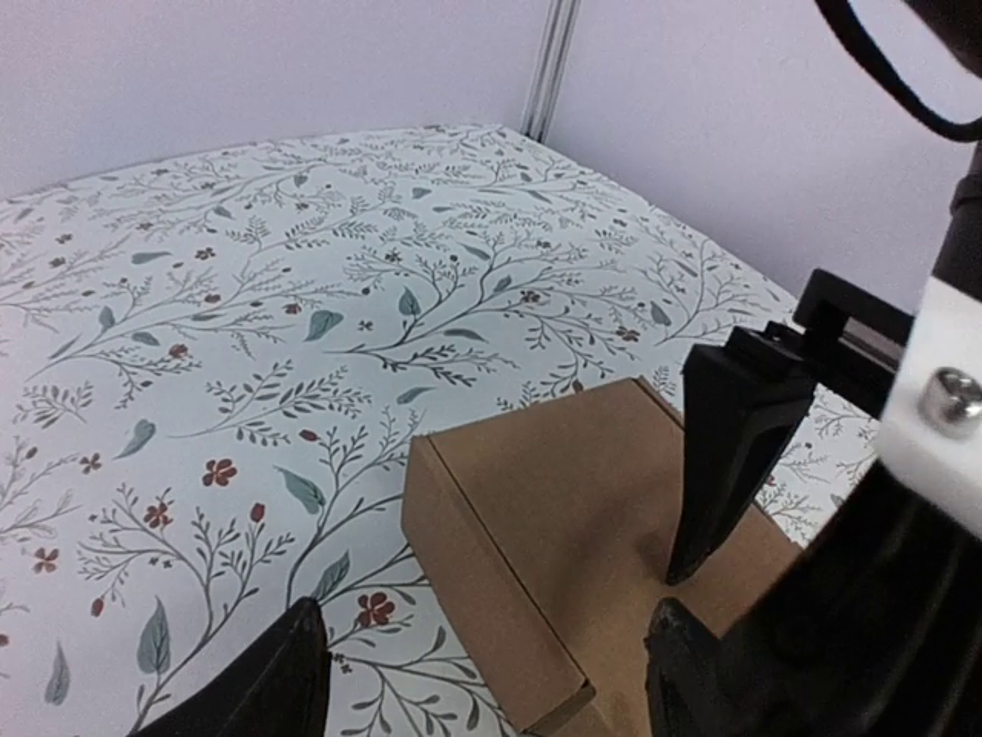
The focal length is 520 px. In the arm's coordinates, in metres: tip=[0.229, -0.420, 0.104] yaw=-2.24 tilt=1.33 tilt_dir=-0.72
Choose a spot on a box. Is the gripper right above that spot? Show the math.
Box: at (540, 510)
Spot straight below the gripper: (428, 723)
Gap right in the image: about 0.026 m
Gap up in the image: about 0.059 m
Image right, in the arm's axes = (cos(yaw), sin(yaw)) = (cos(-2.24), sin(-2.24)) = (-0.620, -0.784)
Image up, in the arm's axes = (-sin(yaw), cos(yaw)) = (0.784, -0.620)
Move = gap right * image right + gap up * image up = 0.026 * (-0.620, -0.784) + 0.059 * (0.784, -0.620) = (0.030, -0.057) m
New position = tip + move = (0.229, -0.420) + (0.030, -0.057) = (0.259, -0.477) m
Length of the move = sqrt(0.030^2 + (-0.057)^2) = 0.064 m
Lined up (within 0.02 m)? 0.064 >= 0.02, so no
